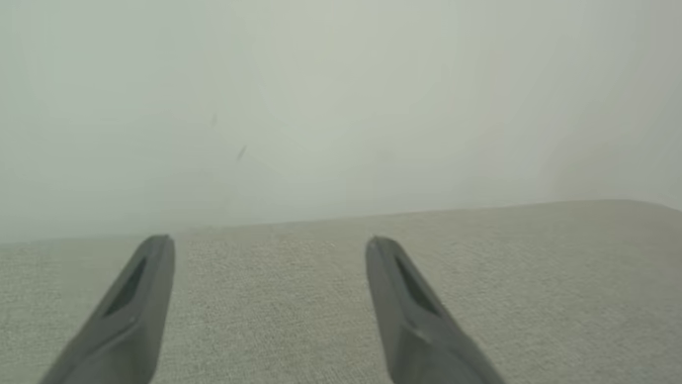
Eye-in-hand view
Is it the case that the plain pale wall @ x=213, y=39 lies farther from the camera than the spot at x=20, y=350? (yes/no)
yes
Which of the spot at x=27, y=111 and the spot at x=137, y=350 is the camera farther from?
spot at x=27, y=111
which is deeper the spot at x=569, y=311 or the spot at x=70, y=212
spot at x=70, y=212
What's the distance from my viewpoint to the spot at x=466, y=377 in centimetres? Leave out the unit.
7.4
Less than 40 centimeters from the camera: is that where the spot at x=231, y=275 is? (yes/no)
yes
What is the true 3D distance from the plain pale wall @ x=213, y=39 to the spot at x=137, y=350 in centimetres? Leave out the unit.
42.6
